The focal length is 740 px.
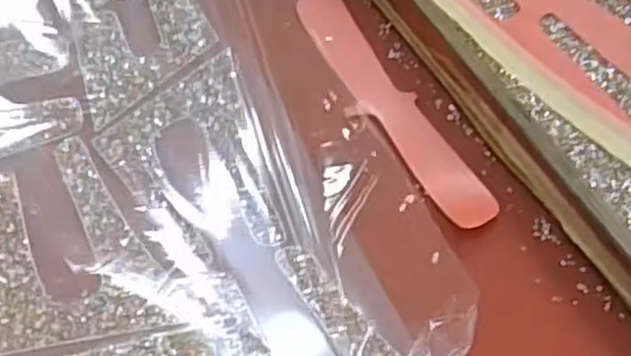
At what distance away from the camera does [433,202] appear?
1.611ft

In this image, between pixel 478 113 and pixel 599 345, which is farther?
pixel 478 113

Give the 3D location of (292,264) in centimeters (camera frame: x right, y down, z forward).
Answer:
(-1.5, 5.5, 47.2)

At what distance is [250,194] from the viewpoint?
49.8cm

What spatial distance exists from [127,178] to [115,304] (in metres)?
0.090

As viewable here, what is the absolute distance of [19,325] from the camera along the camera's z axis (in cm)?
45.8

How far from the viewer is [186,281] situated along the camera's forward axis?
471 millimetres

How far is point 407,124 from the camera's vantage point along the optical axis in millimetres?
522

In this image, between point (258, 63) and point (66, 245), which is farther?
point (258, 63)

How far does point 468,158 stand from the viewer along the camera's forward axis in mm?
507

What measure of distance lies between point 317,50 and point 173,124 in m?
0.120

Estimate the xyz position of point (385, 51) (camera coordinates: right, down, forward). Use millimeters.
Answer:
(53, -95, 555)

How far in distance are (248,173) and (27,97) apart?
0.568 ft

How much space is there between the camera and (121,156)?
1.693 ft

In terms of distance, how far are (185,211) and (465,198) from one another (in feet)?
0.610

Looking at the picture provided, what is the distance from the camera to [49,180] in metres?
0.506

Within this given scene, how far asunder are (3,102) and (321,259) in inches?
10.19

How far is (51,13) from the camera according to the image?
1.883ft

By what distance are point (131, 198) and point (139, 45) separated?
0.422 feet

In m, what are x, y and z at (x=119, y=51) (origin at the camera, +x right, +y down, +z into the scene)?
(-0.146, -0.094, 0.559)

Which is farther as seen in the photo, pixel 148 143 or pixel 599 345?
pixel 148 143
